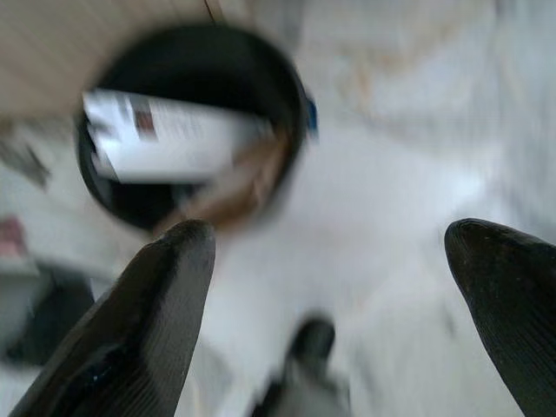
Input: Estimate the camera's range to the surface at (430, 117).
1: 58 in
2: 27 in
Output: 2: 27 in
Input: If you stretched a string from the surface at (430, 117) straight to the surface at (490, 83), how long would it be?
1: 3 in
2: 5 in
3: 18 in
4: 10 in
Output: 2: 5 in
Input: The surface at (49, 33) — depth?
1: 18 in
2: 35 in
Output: 1: 18 in
